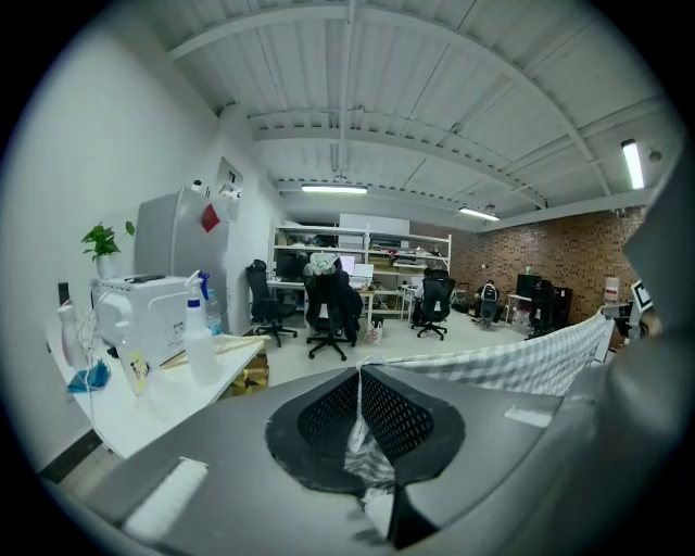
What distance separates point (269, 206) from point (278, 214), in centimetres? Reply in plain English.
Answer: Point (269, 206) and point (278, 214) are 47.3 cm apart.
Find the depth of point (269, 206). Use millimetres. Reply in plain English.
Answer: The range from the camera to point (269, 206) is 2913 mm.
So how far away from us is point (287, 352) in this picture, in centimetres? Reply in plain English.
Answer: Point (287, 352) is at a depth of 184.9 cm.
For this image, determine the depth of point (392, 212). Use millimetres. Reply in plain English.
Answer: Point (392, 212) has a depth from the camera of 3749 mm.
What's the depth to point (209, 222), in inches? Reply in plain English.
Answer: Point (209, 222) is at a depth of 34.0 in.
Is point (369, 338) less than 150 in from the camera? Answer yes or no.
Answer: yes
